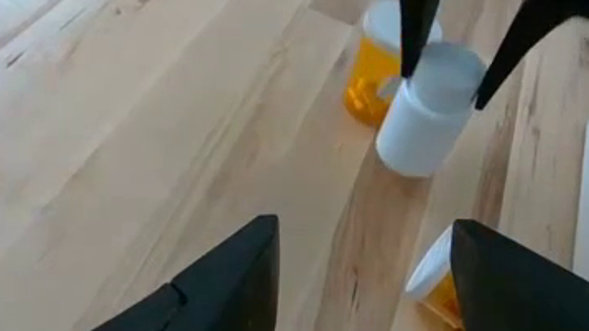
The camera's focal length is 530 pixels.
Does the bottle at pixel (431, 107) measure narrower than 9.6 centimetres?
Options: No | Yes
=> Yes
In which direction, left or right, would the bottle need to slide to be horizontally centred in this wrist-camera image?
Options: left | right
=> left
